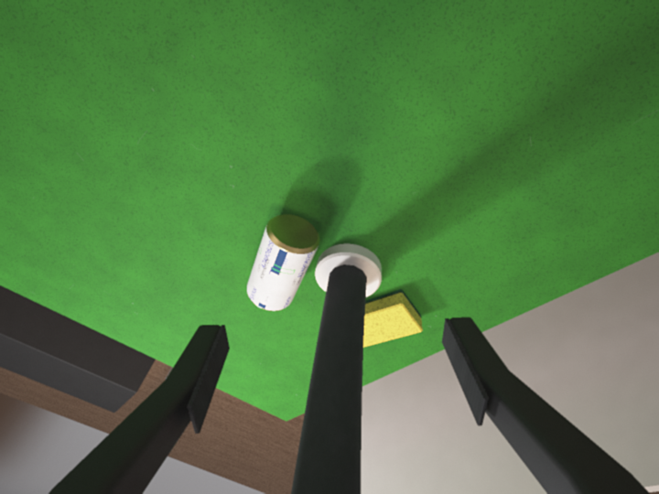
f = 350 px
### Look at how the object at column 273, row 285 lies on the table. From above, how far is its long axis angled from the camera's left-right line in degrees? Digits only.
69

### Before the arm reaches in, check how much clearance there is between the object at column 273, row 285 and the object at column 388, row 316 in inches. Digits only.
3.3

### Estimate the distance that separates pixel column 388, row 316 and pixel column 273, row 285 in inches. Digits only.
6.8

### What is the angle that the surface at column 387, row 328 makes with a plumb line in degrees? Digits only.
90

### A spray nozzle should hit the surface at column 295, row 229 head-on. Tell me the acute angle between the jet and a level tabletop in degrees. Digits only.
0

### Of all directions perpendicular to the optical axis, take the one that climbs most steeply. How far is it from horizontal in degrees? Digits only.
41

